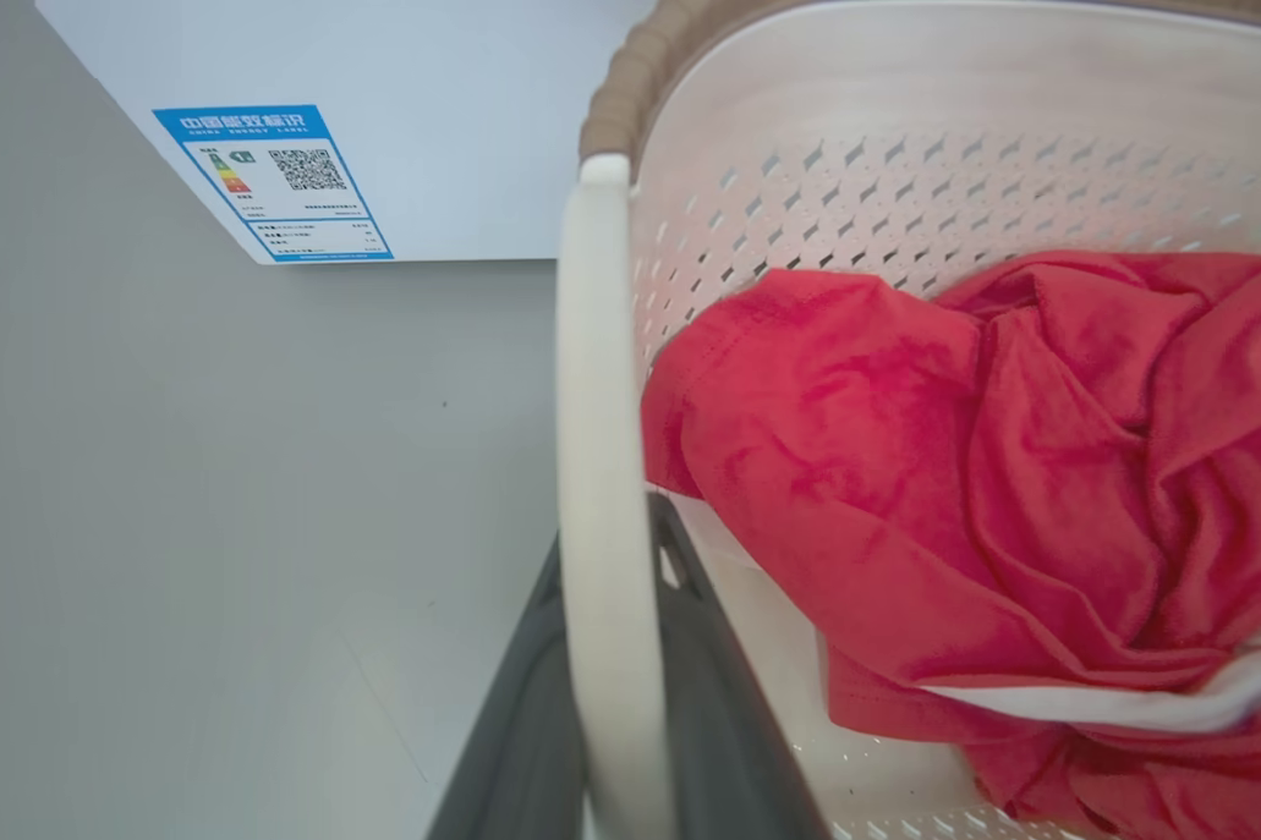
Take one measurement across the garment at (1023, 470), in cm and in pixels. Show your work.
Real span ≈ 18.5 cm
Opposite edges: (1009, 261), (1047, 816)
Span in the image = √((1047 - 1009)² + (816 - 261)²) = 556 px
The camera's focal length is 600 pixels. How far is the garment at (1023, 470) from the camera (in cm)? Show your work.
Depth = focal length × real span / span in the image = 600 × 18.5 / 556 = 20.0 cm
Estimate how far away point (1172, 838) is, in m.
0.15
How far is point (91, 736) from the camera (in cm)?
20.4
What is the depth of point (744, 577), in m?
0.23
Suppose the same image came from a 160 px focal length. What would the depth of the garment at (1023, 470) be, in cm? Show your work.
Depth = focal length × real span / span in the image = 160 × 18.5 / 556 = 5.3 cm
